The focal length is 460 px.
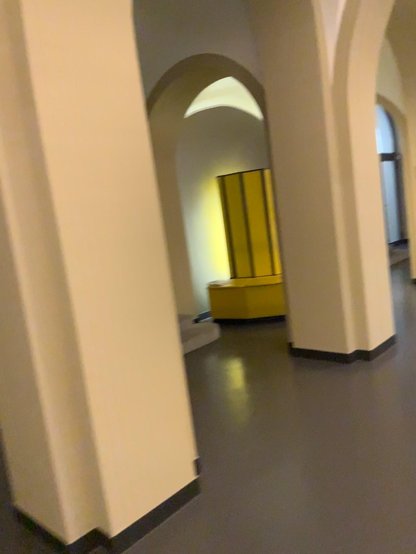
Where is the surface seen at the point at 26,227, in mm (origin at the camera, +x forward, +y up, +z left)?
(1894, 179, 742)

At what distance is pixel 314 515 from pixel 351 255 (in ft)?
7.54

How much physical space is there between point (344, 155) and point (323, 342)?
1.62m

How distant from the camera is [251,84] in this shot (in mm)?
4395

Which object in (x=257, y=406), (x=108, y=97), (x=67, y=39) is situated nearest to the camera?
(x=67, y=39)

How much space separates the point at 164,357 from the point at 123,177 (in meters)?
0.88

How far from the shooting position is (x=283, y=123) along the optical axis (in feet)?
13.1

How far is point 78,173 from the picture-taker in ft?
6.34

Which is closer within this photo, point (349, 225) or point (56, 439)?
point (56, 439)

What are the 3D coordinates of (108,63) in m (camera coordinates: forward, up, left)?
(2.04, 0.92, 0.44)

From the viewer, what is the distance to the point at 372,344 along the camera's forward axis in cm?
402

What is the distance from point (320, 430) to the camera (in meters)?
2.88

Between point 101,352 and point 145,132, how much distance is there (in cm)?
104

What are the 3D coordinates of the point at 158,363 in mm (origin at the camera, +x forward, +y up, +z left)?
(2232, -448, 236)

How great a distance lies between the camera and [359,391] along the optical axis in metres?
3.35

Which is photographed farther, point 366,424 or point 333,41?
point 333,41

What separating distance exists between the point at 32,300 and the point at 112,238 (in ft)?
1.41

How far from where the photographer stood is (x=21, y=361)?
7.17ft

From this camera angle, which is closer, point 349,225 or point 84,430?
point 84,430

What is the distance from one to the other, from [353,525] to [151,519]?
911 mm

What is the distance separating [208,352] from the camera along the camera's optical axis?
4871 mm

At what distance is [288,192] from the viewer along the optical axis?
13.4 feet

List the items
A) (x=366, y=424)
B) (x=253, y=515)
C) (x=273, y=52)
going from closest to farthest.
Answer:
(x=253, y=515)
(x=366, y=424)
(x=273, y=52)
